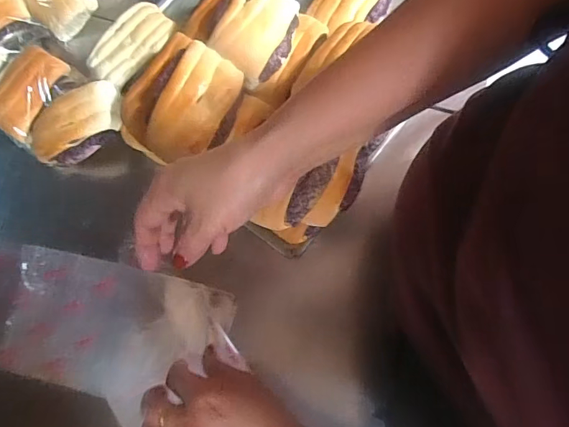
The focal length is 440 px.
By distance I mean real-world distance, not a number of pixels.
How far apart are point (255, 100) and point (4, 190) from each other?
30.8 cm

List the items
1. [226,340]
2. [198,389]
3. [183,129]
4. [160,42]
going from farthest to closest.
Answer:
[160,42] > [226,340] > [183,129] > [198,389]

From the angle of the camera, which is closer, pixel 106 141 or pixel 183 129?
pixel 183 129

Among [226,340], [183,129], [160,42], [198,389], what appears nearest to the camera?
[198,389]

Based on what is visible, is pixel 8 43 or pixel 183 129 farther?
pixel 8 43

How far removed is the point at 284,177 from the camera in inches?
10.75

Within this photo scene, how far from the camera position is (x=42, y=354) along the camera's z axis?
42.0cm

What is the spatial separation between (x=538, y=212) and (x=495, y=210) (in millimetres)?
18

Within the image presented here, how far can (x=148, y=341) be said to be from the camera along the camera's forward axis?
1.421 feet

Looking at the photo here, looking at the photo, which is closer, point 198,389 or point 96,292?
point 198,389

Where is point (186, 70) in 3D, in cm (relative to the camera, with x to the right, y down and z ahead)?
(-9.0, -13.2, 40.3)

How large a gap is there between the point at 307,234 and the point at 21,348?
301mm

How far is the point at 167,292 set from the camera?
0.44 m

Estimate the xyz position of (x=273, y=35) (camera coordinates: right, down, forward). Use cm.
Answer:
(-1.1, -17.6, 43.8)

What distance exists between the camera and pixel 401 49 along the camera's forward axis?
244mm

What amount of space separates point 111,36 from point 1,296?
30.6 cm

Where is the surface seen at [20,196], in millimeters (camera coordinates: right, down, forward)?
(-302, -19, 499)

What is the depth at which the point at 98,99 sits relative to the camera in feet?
1.47

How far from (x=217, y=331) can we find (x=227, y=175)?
0.23 m

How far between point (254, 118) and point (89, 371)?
0.30 meters

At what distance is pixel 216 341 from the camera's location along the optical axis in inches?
16.92

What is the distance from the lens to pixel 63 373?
1.372 ft

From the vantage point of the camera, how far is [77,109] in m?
0.45
